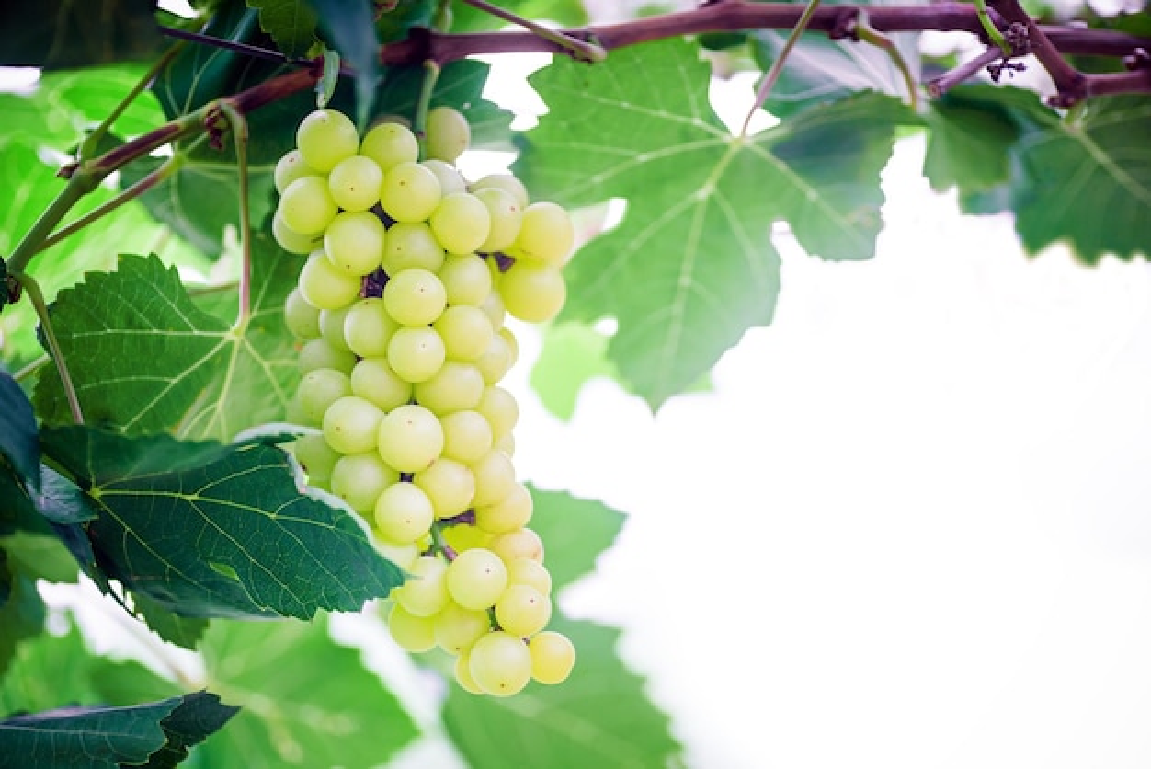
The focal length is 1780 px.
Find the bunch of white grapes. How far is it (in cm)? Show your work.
Pixel: (427, 378)
Edges: (377, 124), (488, 692)
Size in pixels = √((488 - 377)² + (692 - 124)²) = 579 px
Real size ≈ 16.9 cm
Distance = focal length × real size / size in pixels = 1780 × 16.9 / 579 = 52.0 cm
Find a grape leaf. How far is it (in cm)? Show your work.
Pixel: (697, 203)
Edges: (535, 195), (881, 195)
Size in pixels = 881 - 535 = 346 px
Real size ≈ 13.2 cm
Distance = focal length × real size / size in pixels = 1780 × 13.2 / 346 = 67.9 cm
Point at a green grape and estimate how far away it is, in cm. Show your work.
Pixel: (361, 481)
Edges: (331, 490), (394, 470)
Size in pixels = √((394 - 331)² + (490 - 470)²) = 66 px
Real size ≈ 1.9 cm
Distance = focal length × real size / size in pixels = 1780 × 1.9 / 66 = 51.2 cm
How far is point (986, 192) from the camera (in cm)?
69.5
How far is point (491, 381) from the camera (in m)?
0.537
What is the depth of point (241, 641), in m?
0.750
